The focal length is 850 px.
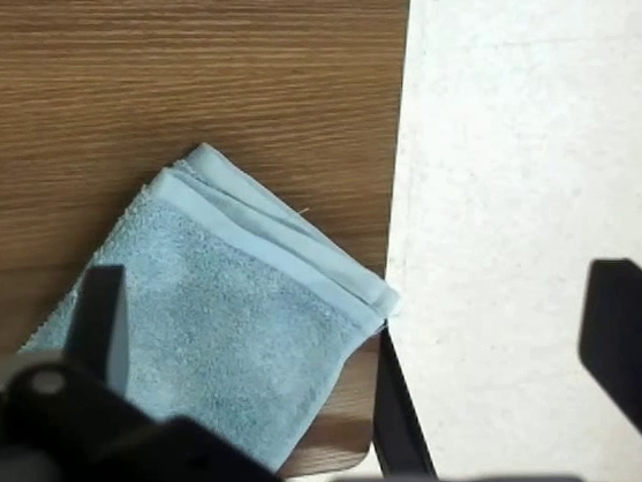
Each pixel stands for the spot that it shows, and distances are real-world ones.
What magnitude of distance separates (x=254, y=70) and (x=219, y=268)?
113 millimetres

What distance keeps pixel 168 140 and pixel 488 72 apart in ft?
3.243

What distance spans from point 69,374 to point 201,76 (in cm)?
36.3

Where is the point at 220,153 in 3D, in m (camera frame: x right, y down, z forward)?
(-0.056, -0.048, 0.461)

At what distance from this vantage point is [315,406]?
0.540 metres

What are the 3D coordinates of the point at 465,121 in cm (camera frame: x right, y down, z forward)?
(22.8, -19.3, 139.0)

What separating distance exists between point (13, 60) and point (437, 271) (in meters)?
1.141

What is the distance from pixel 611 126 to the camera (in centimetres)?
148.4

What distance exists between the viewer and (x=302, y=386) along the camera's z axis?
0.527 meters

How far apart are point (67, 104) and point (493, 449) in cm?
143.3

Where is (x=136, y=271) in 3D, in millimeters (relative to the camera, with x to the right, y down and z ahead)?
(-104, 17, 467)

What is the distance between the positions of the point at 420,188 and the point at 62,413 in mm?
1328

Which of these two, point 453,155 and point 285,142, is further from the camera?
point 453,155

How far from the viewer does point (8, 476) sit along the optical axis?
0.102 m

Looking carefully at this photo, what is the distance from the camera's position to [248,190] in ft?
1.512

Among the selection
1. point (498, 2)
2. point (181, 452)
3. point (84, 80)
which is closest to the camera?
point (181, 452)

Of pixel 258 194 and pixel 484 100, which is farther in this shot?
pixel 484 100

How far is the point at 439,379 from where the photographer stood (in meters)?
1.596

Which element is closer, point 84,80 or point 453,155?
point 84,80

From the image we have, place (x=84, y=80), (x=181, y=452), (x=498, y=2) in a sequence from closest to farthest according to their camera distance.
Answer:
(x=181, y=452) → (x=84, y=80) → (x=498, y=2)

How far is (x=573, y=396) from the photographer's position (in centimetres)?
171.0

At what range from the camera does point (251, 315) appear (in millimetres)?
499

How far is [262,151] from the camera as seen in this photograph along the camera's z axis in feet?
1.599
